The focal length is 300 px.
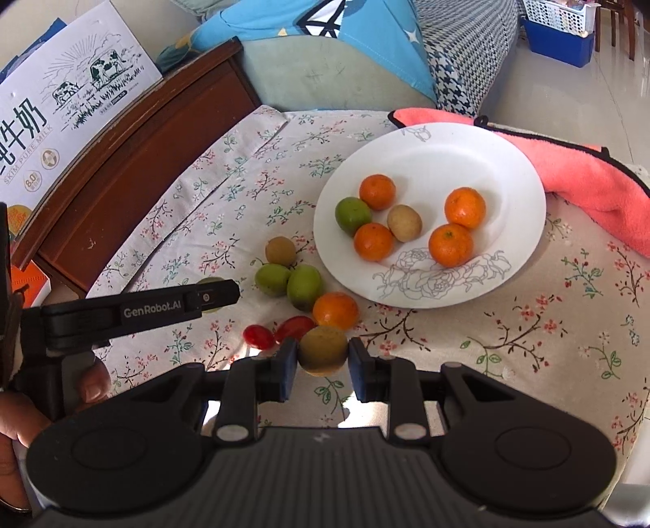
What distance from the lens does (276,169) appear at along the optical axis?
0.385 metres

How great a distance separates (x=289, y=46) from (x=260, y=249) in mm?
331

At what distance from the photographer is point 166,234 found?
0.399 metres

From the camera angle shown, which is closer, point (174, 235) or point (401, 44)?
point (401, 44)

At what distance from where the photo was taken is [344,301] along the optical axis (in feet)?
0.677

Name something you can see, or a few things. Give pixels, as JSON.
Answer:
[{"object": "carton", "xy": [61, 118]}]

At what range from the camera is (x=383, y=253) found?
22.5 centimetres

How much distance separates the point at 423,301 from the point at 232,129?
41.9 cm

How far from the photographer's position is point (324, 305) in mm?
208

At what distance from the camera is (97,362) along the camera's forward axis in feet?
0.456

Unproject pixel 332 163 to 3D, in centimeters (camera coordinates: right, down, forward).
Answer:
(1.5, -13.6, 35.3)

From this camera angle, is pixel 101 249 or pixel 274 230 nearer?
pixel 274 230

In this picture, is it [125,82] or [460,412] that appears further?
[125,82]

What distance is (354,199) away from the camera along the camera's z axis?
0.817 ft

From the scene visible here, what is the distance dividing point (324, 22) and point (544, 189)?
1.113 ft

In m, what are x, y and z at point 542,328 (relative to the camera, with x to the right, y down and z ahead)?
(0.152, 0.037, 0.163)

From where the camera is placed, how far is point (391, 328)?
205 mm

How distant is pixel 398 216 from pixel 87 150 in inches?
15.84
